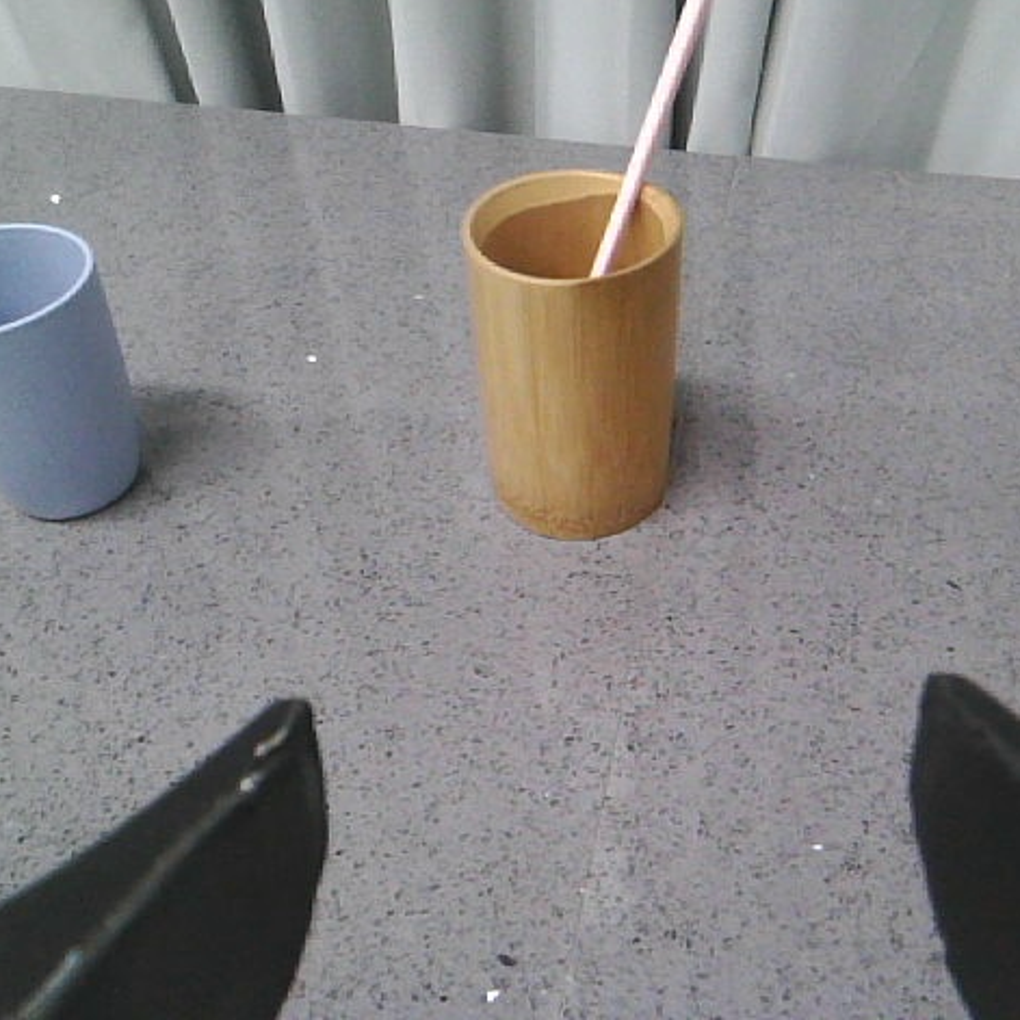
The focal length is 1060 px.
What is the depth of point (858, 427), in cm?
50.6
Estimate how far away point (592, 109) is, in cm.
71.1
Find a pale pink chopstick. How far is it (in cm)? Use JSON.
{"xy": [659, 113], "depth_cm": 40.1}
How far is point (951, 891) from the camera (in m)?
0.11
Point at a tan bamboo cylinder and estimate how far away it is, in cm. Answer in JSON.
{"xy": [570, 351], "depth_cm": 37.7}
